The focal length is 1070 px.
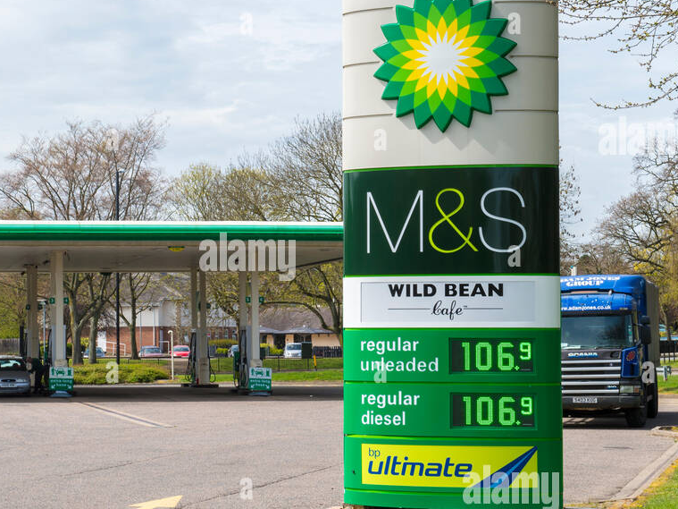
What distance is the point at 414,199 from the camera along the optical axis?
990 centimetres

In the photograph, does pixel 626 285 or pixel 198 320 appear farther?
pixel 198 320

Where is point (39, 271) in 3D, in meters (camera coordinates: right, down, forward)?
(-12.92, 0.72, 45.45)

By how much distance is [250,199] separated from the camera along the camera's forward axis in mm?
53698

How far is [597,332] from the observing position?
2456 centimetres

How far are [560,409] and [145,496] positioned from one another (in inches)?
218

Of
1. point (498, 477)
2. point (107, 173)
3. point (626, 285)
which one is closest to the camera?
point (498, 477)

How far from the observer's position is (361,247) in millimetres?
10026

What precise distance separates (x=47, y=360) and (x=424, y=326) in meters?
36.9

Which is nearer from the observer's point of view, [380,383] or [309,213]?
[380,383]

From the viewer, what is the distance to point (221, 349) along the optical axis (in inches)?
3098

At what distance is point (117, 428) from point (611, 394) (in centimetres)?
1074

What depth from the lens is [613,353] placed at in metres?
24.1

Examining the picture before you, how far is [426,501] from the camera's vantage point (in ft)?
31.4

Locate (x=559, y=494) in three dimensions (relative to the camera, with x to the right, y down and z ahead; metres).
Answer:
(1.92, 2.10, 9.49)

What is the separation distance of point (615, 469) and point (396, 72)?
8346mm

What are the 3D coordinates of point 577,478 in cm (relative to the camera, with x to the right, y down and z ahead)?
(319, 300, 1458)

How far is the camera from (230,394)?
121ft

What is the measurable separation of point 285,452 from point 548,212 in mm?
9382

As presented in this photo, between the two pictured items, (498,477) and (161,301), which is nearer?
(498,477)

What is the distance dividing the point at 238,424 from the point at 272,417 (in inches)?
89.0

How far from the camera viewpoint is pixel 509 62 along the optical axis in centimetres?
981

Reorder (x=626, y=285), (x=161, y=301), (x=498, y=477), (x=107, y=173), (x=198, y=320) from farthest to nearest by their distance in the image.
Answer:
1. (x=161, y=301)
2. (x=107, y=173)
3. (x=198, y=320)
4. (x=626, y=285)
5. (x=498, y=477)
